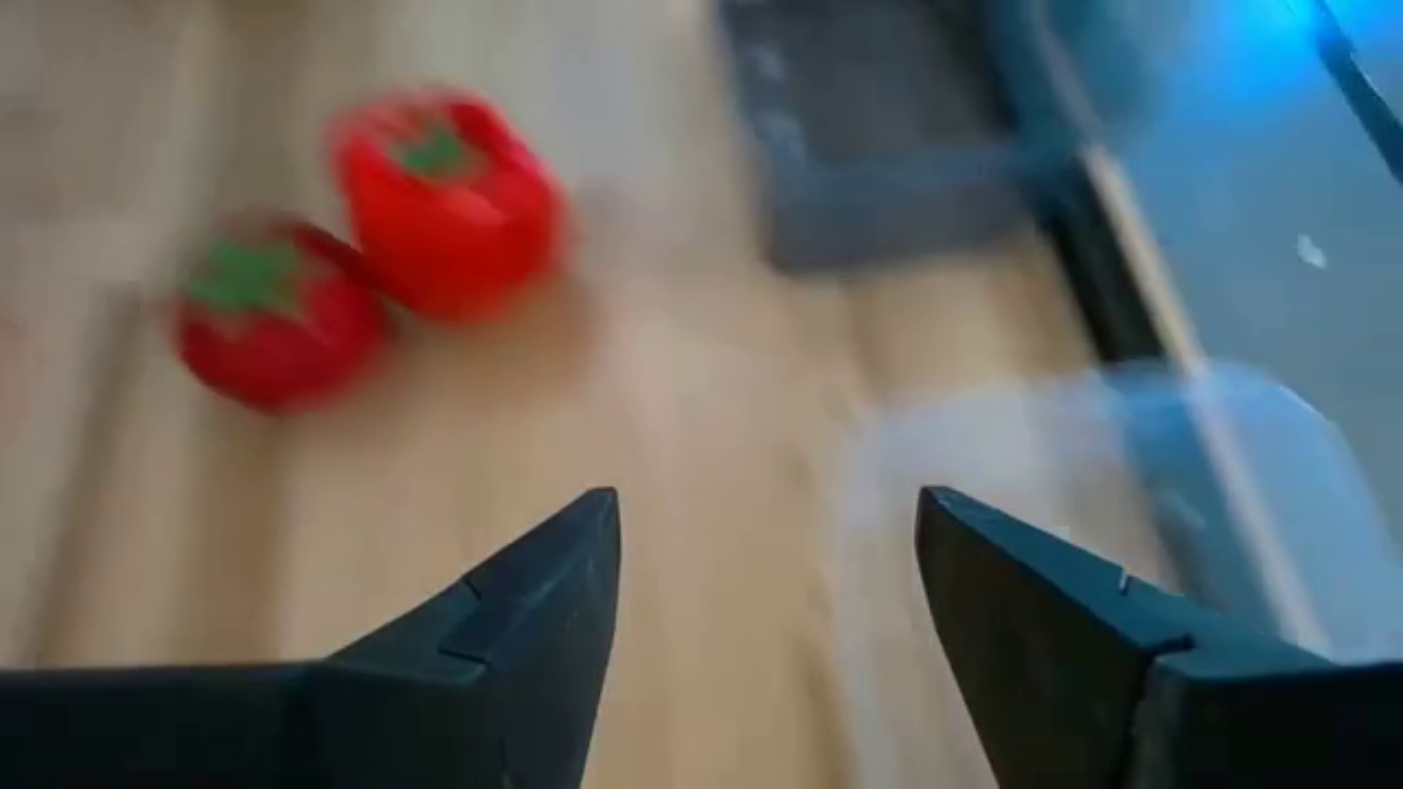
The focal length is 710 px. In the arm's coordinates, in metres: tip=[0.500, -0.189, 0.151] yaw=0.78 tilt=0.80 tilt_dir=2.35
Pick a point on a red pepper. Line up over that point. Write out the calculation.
Red pepper: at (450, 193)
Going straight down, the gripper lands at: (742, 639)
Error right in the image ≈ -0.097 m
Error up in the image ≈ 0.127 m
Image right, in the arm's axes = (cos(yaw), sin(yaw)) = (cos(0.78), sin(0.78)) = (0.711, 0.703)
Image up, in the arm's axes = (-sin(yaw), cos(yaw)) = (-0.703, 0.711)
Move = error right × image right + error up × image up = -0.097 × (0.711, 0.703) + 0.127 × (-0.703, 0.711) = (-0.158, 0.022) m
Goal = tip + move = (0.500, -0.189) + (-0.158, 0.022) = (0.342, -0.167) m
Length of the move = √((-0.158)² + 0.022²) = 0.160 m
Lined up to begin with (within 0.02 m)? 0.160 ≥ 0.02, so no
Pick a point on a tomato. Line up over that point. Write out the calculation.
Tomato: at (279, 321)
Going straight down, the gripper lands at: (742, 639)
Error right in the image ≈ -0.153 m
Error up in the image ≈ 0.089 m
Image right, in the arm's axes = (cos(yaw), sin(yaw)) = (cos(0.78), sin(0.78)) = (0.711, 0.703)
Image up, in the arm's axes = (-sin(yaw), cos(yaw)) = (-0.703, 0.711)
Move = error right × image right + error up × image up = -0.153 × (0.711, 0.703) + 0.089 × (-0.703, 0.711) = (-0.171, -0.044) m
Goal = tip + move = (0.500, -0.189) + (-0.171, -0.044) = (0.329, -0.233) m
Length of the move = √((-0.171)² + (-0.044)²) = 0.177 m
Lined up to begin with (within 0.02 m)? 0.177 ≥ 0.02, so no
